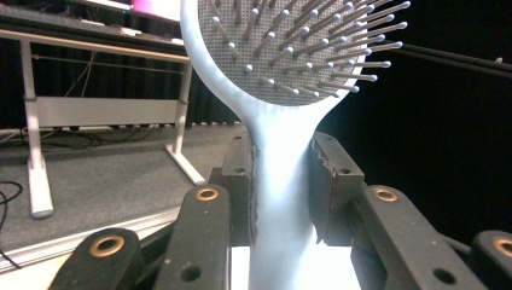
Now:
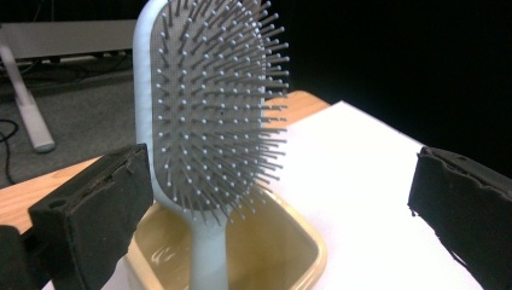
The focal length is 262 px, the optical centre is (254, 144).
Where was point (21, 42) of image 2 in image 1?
[48, 113]
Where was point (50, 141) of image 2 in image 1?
[49, 207]
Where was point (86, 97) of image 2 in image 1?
[95, 164]
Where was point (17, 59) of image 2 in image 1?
[41, 127]
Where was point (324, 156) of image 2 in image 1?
[322, 257]
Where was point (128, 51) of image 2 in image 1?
[144, 124]
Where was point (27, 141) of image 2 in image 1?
[26, 206]
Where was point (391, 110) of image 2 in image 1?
hidden
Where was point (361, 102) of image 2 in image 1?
hidden
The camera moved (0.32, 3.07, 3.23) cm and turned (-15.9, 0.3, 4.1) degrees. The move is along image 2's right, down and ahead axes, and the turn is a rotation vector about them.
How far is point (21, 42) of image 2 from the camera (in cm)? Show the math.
Same point in image 1: (48, 113)
Lens distortion: small
With the camera's turn undone = (48, 113) rotated by (15.9, -0.3, -4.1) degrees = (27, 51)
Parallax in y = 51 − 42 = 9 px, too small to triangulate
Estimated depth ≈ 117.4 cm
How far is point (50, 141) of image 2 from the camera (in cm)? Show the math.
Same point in image 1: (49, 207)
Lens distortion: small
With the camera's turn undone = (49, 207) rotated by (15.9, -0.3, -4.1) degrees = (56, 147)
Parallax in x = 56 − 50 = 6 px, too small to triangulate
Estimated depth ≈ 110.3 cm
